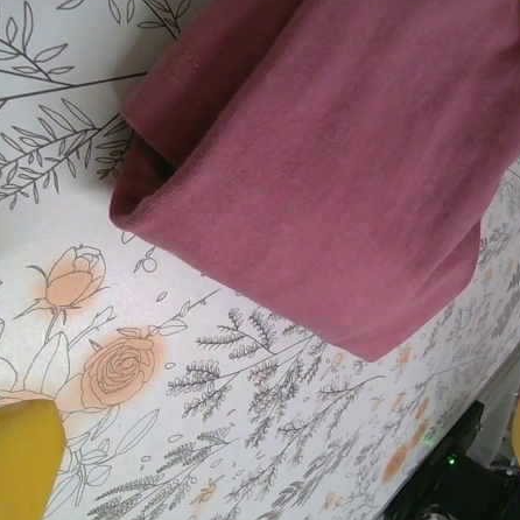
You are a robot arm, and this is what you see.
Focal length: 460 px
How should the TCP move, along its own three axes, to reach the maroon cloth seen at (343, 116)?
17mm to the right, 49mm up, 71mm forward
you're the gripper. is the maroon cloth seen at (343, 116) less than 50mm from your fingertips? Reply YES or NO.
NO
